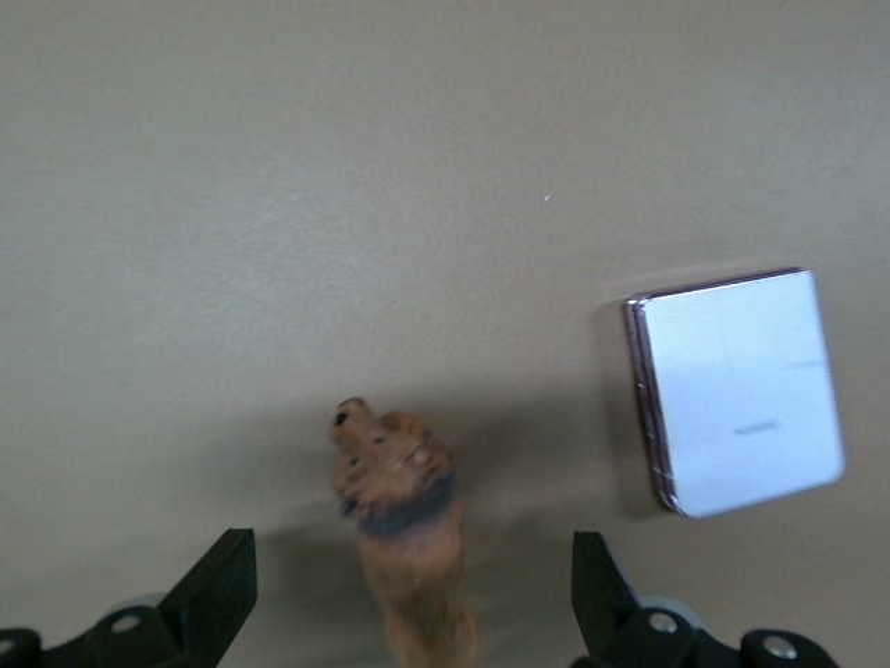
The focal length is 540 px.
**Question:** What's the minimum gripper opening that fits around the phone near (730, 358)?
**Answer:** That'd be about 3.0 in.

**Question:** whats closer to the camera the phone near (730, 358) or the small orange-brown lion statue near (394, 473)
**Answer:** The small orange-brown lion statue is nearer.

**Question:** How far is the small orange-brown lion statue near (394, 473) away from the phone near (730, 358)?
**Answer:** I get 5.5 in.

